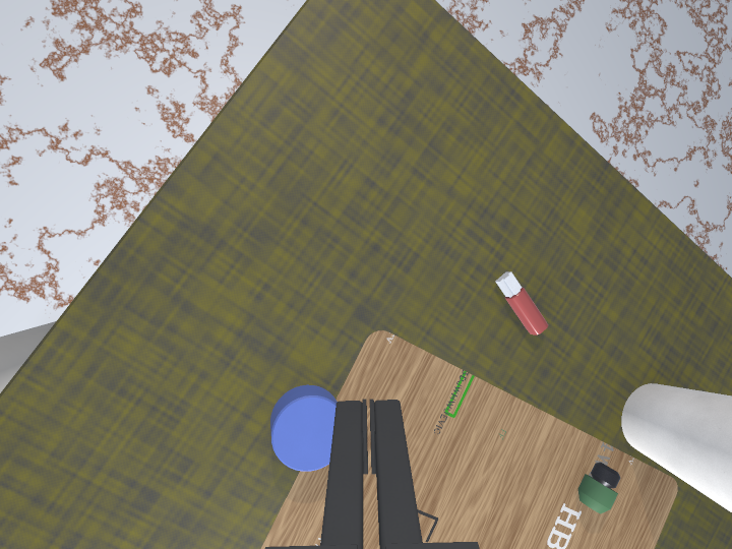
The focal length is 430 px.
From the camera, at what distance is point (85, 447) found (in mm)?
257

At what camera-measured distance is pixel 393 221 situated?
0.30 metres

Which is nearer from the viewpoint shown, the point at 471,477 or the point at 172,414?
the point at 172,414

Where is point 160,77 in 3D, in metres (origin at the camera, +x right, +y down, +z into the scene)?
(-0.405, -0.387, 0.841)

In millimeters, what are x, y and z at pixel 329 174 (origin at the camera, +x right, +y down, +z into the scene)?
(-24, -68, 289)

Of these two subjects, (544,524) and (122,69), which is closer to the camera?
(544,524)

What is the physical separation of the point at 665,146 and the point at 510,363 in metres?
1.15

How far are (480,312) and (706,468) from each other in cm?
17.1

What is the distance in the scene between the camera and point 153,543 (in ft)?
0.88

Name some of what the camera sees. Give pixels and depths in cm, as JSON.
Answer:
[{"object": "cup", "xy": [684, 435], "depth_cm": 29.3}, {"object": "cylinder", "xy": [303, 427], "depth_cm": 26.2}, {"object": "plug", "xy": [522, 304], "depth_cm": 31.1}]

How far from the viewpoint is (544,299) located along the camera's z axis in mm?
332

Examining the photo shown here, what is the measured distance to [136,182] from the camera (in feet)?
2.74

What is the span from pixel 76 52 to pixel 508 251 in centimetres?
90.6

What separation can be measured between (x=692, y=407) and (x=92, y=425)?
15.66 inches

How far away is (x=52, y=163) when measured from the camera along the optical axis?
0.80m

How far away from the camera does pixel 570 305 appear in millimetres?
338

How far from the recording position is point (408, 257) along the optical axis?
30.4 cm
